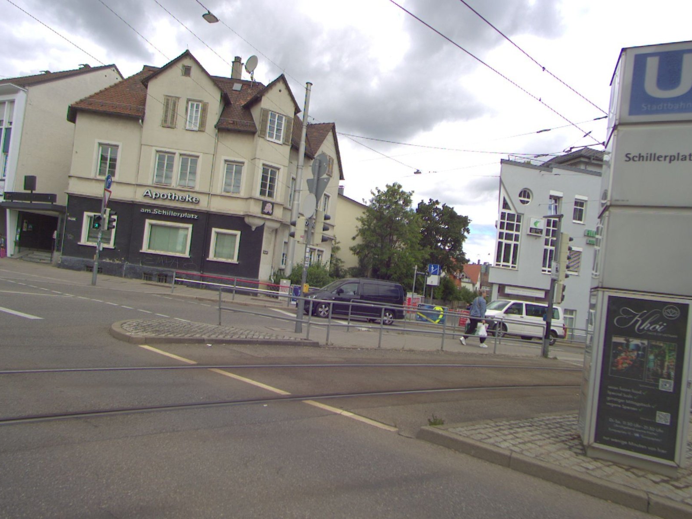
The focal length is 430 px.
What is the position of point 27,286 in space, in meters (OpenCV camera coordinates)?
(-9.89, 0.82, 12.90)

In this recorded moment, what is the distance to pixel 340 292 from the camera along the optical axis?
1778 cm

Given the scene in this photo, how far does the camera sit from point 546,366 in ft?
34.7

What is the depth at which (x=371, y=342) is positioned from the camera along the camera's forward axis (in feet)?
33.3

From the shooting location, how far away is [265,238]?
80.8ft

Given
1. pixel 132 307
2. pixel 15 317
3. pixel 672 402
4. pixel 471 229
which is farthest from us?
pixel 471 229

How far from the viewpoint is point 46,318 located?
7.60m

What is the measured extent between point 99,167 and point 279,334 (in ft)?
67.1

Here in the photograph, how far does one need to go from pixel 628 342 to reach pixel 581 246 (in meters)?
27.8

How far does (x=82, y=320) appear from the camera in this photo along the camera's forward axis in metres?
7.90

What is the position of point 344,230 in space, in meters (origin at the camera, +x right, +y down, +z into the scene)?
(-0.15, -2.71, 41.92)

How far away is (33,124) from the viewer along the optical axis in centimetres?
2653

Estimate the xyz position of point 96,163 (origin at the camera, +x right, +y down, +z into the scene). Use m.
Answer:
(-14.10, -5.20, 23.79)

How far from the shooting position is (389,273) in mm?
36694

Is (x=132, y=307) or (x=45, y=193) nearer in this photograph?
(x=132, y=307)

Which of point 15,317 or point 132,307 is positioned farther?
point 132,307

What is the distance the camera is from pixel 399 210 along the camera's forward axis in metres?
36.4

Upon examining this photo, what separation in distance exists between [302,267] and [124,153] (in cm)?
1179

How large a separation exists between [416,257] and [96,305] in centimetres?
3010

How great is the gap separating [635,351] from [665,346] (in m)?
0.23

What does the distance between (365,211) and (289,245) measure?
56.4 feet

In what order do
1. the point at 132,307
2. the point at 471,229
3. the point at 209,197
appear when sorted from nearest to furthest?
the point at 132,307
the point at 209,197
the point at 471,229

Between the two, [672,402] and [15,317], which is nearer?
[672,402]
